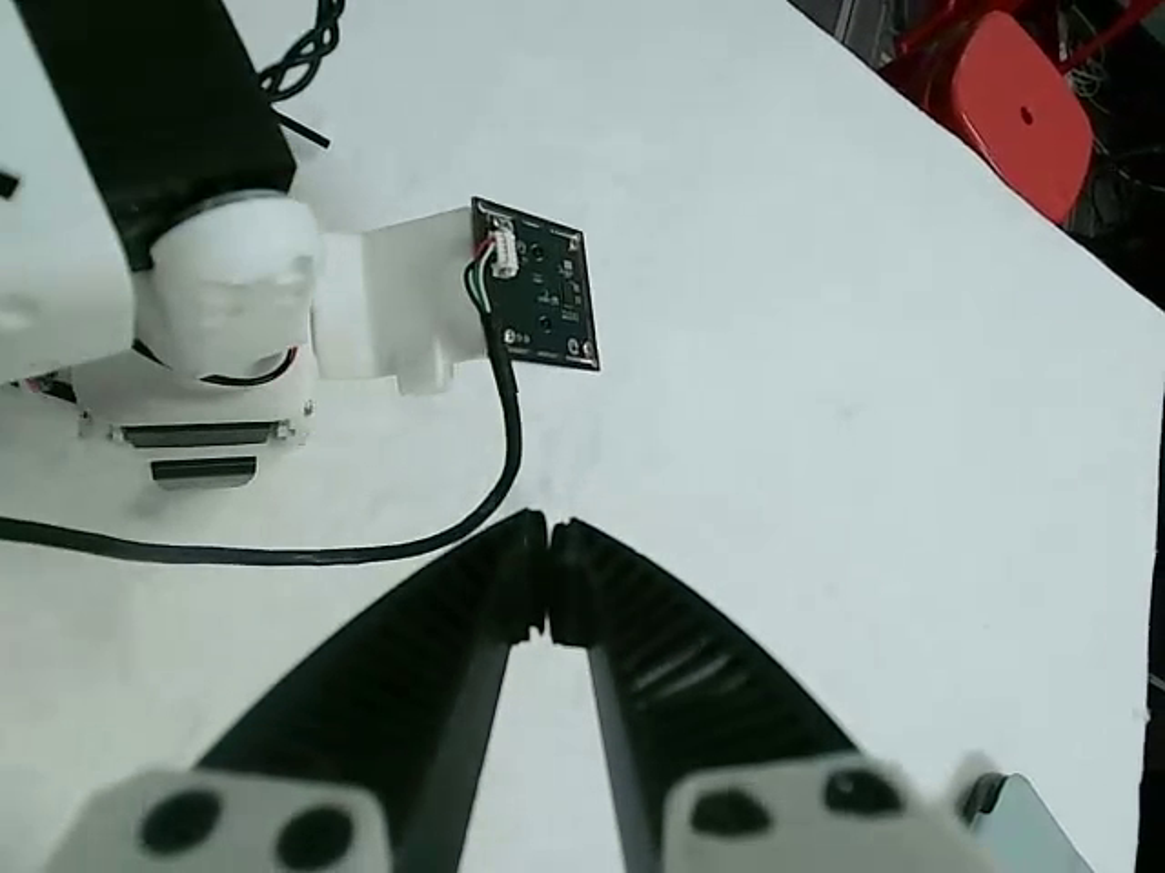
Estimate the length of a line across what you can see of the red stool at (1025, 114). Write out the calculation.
True size ≈ 29.0 cm
Edges: (938, 38), (1088, 168)
Size in pixels = √((1088 − 938)² + (168 − 38)²) = 198 px
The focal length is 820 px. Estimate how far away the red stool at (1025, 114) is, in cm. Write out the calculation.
Depth = focal length × true size / size in pixels = 820 × 29.0 / 198 = 120.1 cm
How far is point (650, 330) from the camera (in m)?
0.36
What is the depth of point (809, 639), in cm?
37.3
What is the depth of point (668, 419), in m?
0.36
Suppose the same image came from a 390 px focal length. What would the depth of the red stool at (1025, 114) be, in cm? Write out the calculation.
Depth = focal length × true size / size in pixels = 390 × 29.0 / 198 = 57.1 cm
